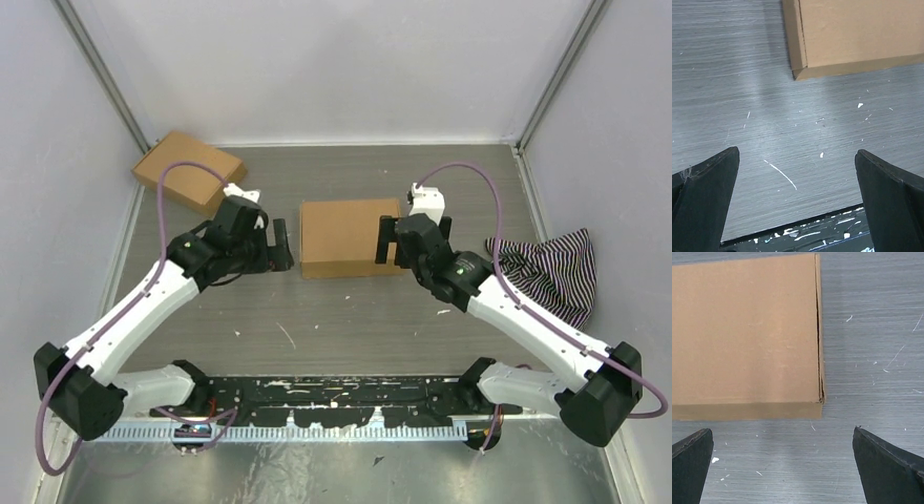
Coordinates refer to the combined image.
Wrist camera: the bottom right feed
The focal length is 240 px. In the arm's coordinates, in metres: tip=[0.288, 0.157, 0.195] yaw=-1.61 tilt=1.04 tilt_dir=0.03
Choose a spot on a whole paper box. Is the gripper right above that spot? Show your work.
Whole paper box: pixel (719, 339)
Where the gripper would land: (797, 437)
Offset right in the image ≈ -0.090 m
Offset up in the image ≈ 0.116 m
Image right, in the arm's axes = (cos(yaw), sin(yaw)) = (cos(-1.61), sin(-1.61)) = (-0.039, -0.999)
Image up, in the arm's axes = (-sin(yaw), cos(yaw)) = (0.999, -0.039)
Move = offset right · image right + offset up · image up = -0.090 · (-0.039, -0.999) + 0.116 · (0.999, -0.039) = (0.119, 0.085) m
Target = tip + move = (0.288, 0.157) + (0.119, 0.085) = (0.407, 0.242) m
Distance to move = √(0.119² + 0.085²) = 0.146 m
Lined up (within 0.02 m)? 0.146 ≥ 0.02, so no
